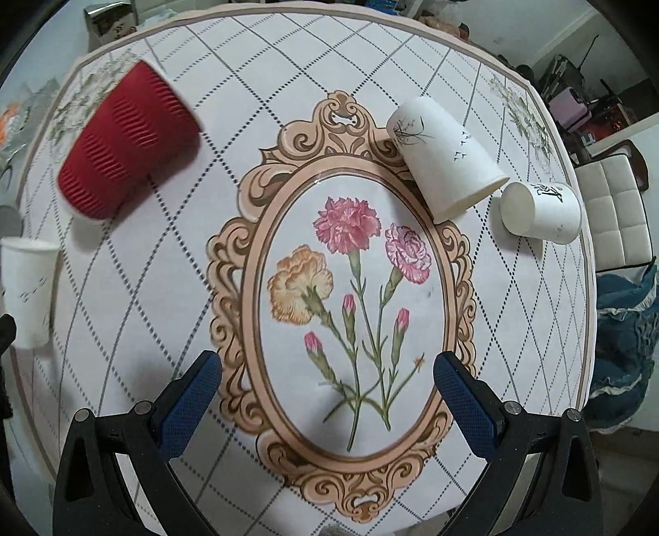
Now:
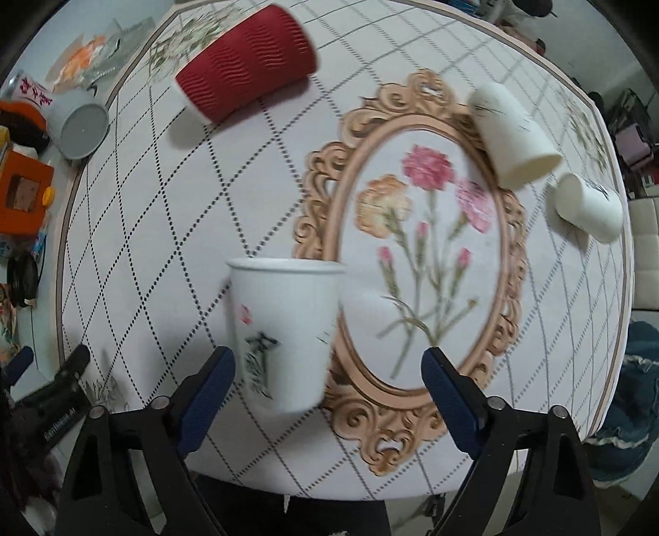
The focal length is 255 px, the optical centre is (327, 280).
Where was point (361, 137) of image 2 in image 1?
[263, 205]
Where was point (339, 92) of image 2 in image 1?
[233, 149]
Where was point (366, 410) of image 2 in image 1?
[332, 480]
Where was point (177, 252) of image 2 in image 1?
[111, 367]
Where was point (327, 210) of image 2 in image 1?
[239, 307]
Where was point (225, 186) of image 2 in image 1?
[133, 293]
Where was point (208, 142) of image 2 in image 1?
[108, 241]
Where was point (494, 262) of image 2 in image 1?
[439, 312]
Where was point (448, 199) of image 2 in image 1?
[376, 257]
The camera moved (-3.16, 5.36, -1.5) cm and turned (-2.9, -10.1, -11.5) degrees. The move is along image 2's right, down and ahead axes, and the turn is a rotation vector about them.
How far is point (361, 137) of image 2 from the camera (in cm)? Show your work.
In image 1: (263, 205)
Lens distortion: too large to triangulate
Depth: about 19.1 cm
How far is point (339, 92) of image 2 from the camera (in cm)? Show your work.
In image 1: (233, 149)
Lens distortion: too large to triangulate
Depth: about 19.1 cm
